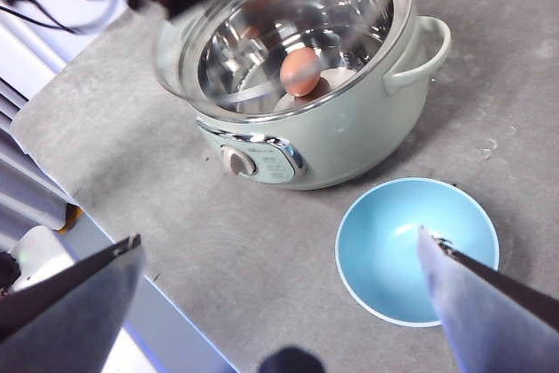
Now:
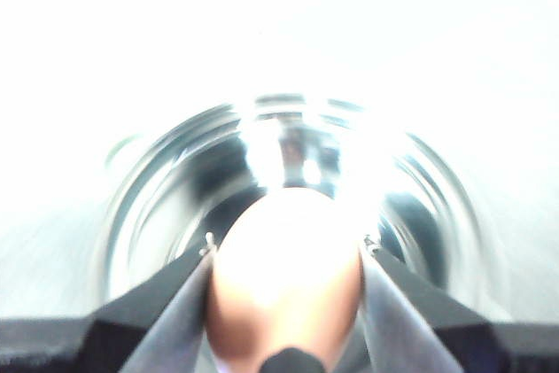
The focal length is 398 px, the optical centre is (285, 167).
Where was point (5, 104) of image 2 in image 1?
[133, 73]
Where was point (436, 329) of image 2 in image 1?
on the gripper
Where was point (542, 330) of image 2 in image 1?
on the gripper
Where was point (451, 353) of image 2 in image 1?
on the gripper
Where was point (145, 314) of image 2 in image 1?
on the gripper
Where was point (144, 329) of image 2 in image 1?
on the gripper
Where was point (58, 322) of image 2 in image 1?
on the gripper
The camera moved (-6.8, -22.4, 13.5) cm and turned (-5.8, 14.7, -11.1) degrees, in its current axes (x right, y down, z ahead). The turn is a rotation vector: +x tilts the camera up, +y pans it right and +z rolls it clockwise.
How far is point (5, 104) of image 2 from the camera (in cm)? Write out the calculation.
In image 1: (133, 73)
Lens distortion: small
Corrected for the turn = (133, 73) rotated by (5.8, -14.7, 11.1) degrees = (23, -32)
Parallax in y = -32 - 104 = -136 px
Pixels from centre = -32 - 167 = -199 px
Depth = (focal length * move down - pixels from centre * move ahead) / parallax = (398 * (-22.4) - (-199) * 13.5) / (-136) = (-8915.2 - (-2686.5)) / (-136) = -6228.7 / (-136) = 45.8 cm
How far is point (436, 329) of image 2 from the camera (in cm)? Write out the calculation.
In image 1: it moves with the camera, so can't triangulate
Depth ~ 8.5 cm
